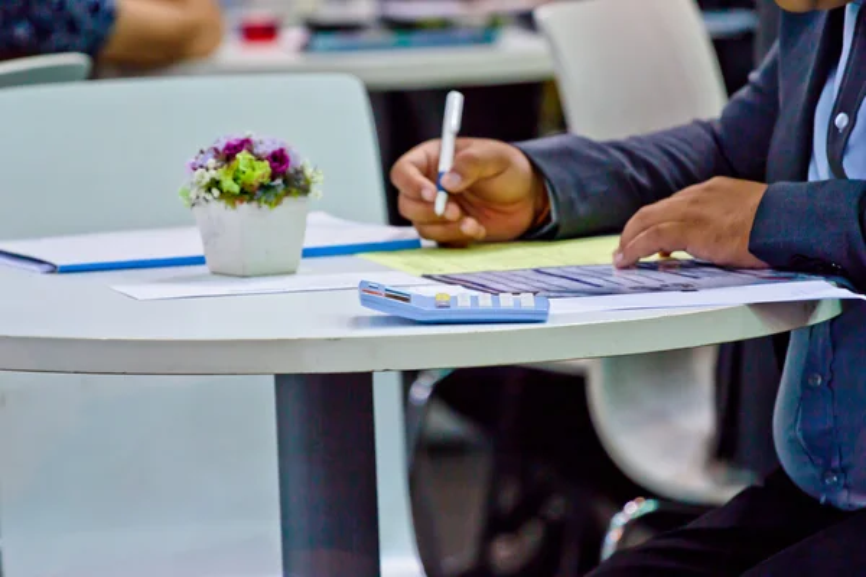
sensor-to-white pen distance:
7 ft
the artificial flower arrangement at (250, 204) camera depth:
6 ft
